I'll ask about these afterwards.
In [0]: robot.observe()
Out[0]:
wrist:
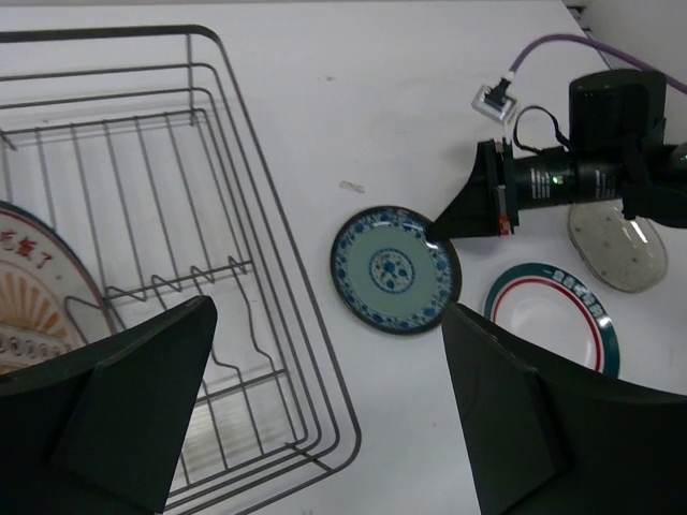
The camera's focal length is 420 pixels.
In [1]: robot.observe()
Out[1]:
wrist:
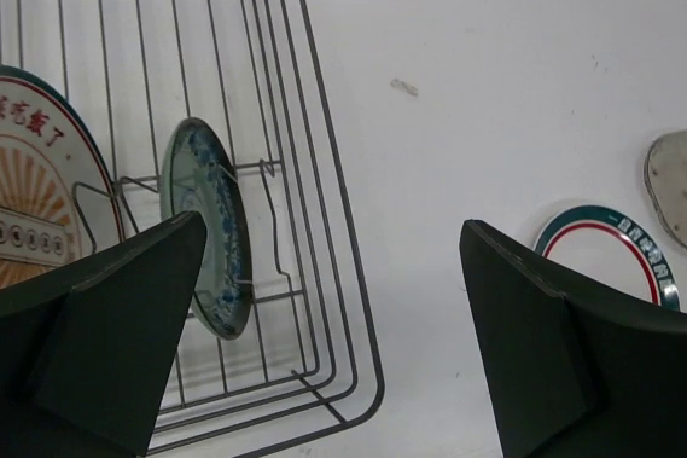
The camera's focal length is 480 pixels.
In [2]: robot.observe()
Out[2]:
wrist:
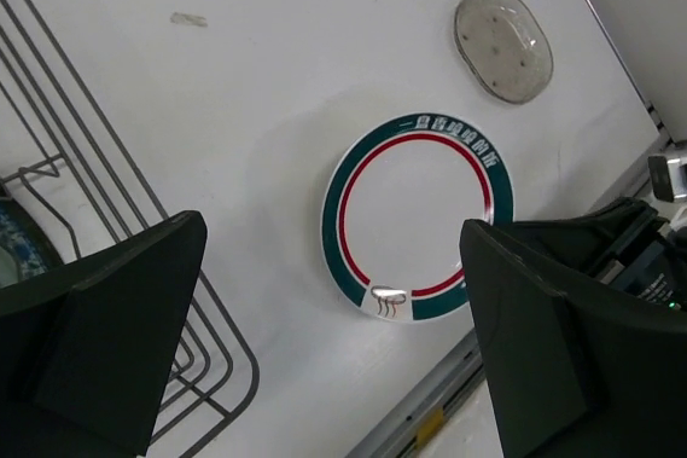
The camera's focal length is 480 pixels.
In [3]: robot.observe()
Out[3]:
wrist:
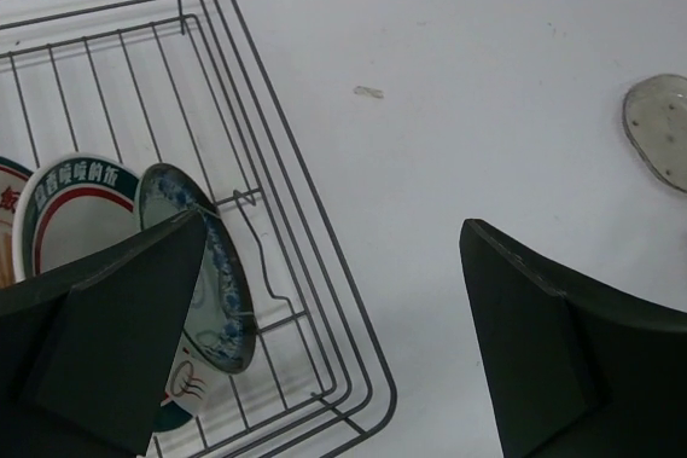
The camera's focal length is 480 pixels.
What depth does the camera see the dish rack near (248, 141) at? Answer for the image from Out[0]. 49.2 cm
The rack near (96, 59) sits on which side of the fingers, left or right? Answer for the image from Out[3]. left
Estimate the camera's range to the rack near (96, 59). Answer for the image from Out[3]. 44.4 cm
